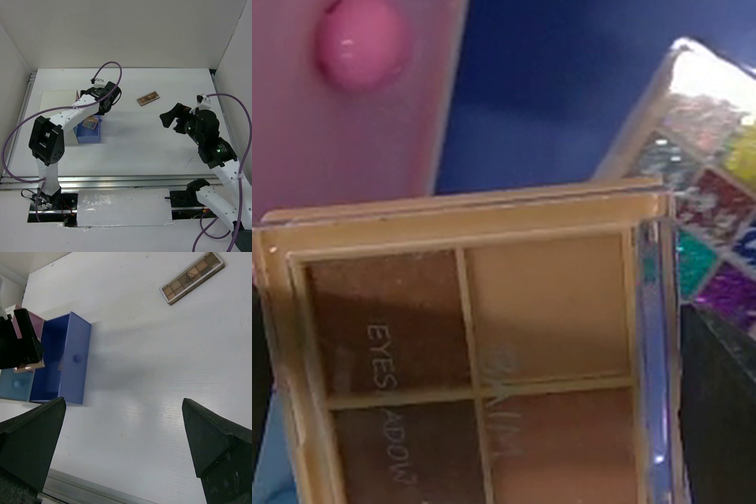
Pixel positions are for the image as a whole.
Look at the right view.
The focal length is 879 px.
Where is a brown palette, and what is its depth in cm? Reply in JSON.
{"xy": [489, 377], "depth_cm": 13.1}
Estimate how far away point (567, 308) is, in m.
0.13
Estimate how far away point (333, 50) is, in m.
0.17
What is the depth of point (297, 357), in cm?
13.2
